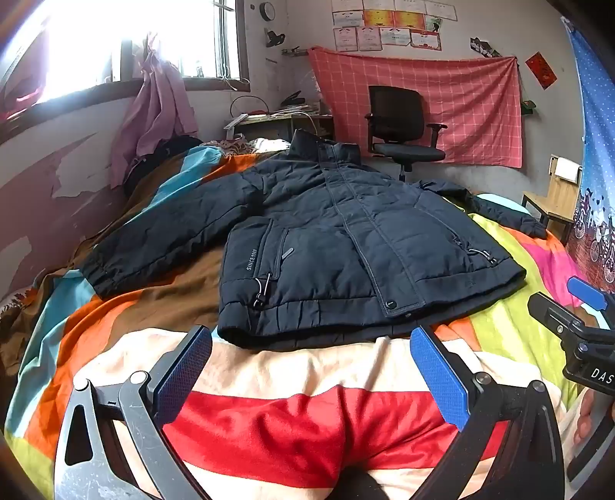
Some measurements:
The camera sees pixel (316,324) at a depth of 27 cm.
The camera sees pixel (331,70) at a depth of 150 cm.
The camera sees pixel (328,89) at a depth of 160 cm.
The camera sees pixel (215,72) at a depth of 95 cm.
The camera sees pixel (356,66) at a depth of 143 cm.
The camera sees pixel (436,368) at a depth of 8 cm.
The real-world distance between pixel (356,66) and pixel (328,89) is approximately 33 cm.
